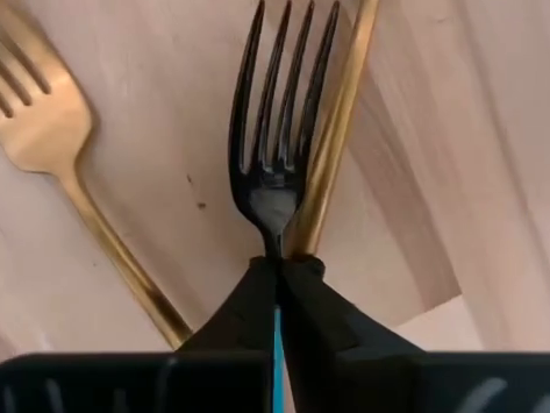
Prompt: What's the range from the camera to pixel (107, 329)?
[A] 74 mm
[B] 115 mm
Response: B

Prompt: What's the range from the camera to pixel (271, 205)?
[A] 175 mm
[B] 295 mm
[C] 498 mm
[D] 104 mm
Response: D

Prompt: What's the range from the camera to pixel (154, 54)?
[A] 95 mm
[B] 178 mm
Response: A

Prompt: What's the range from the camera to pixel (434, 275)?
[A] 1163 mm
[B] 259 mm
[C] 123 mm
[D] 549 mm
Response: C

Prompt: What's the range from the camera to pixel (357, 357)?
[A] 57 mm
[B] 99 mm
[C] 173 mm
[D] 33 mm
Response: A

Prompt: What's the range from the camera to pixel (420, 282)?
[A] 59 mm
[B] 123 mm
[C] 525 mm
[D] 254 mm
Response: B

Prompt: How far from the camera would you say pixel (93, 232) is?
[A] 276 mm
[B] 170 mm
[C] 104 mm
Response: C

